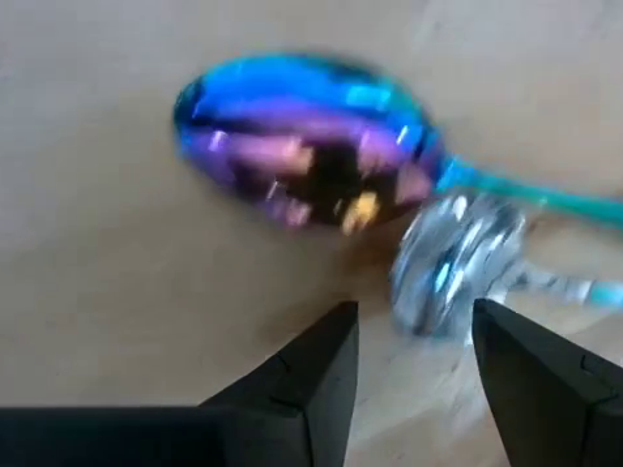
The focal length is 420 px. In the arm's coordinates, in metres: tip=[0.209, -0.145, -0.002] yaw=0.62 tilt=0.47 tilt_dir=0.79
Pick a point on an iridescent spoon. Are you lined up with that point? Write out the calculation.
Iridescent spoon: at (306, 136)
Spot straight below the gripper: (412, 312)
Offset right in the image: about -0.028 m
Offset up in the image: about 0.046 m
Image right, in the arm's axes = (cos(yaw), sin(yaw)) = (cos(0.62), sin(0.62)) = (0.814, 0.581)
Image up, in the arm's axes = (-sin(yaw), cos(yaw)) = (-0.581, 0.814)
Move = offset right * image right + offset up * image up = -0.028 * (0.814, 0.581) + 0.046 * (-0.581, 0.814) = (-0.050, 0.021) m
New position = tip + move = (0.209, -0.145) + (-0.050, 0.021) = (0.159, -0.124) m
Length of the move = sqrt((-0.050)^2 + 0.021^2) = 0.054 m
Lined up (within 0.02 m)? 0.054 >= 0.02, so no
